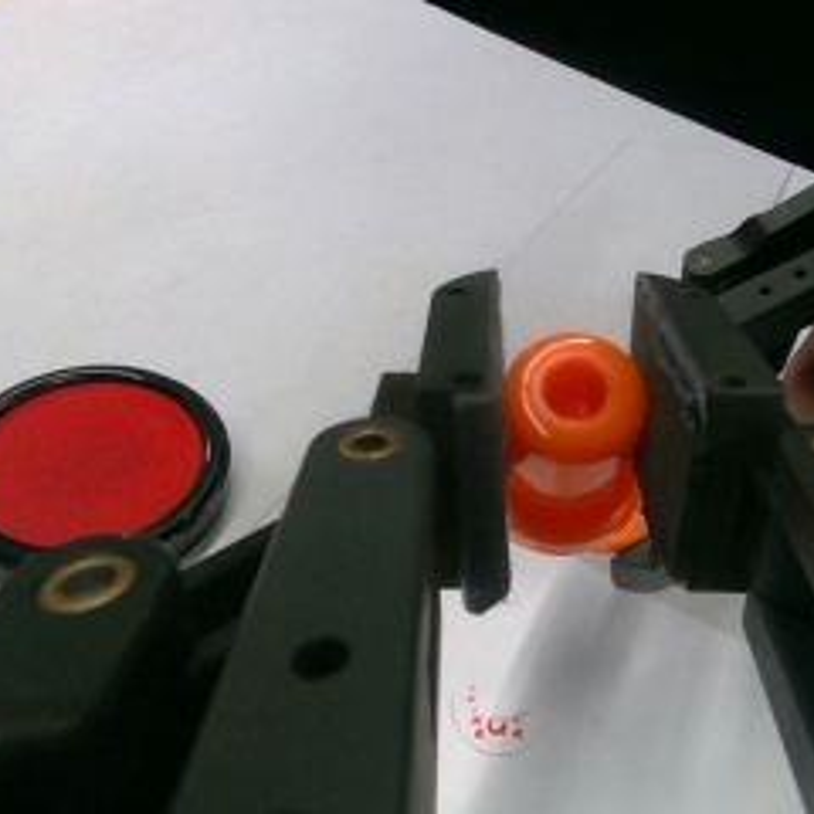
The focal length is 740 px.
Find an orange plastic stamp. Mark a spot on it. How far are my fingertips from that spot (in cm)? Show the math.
Where the fingertips would meet: pixel (548, 375), depth ≈ 10.8 cm
Orange plastic stamp: pixel (571, 381), depth ≈ 10.0 cm
Forward = object depth − fingertip depth = 10.0 − 10.8 = -0.8 cm
Right of the fingertips ≈ 0.3 cm
Down from the fingertips ≈ 0.1 cm
Straight-line distance = √(forward² + right² + down²) = √((-0.8)² + 0.3² + 0.1²) = 0.9 cm
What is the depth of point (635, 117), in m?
0.454
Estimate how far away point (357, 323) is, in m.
0.271
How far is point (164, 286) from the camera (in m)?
0.260
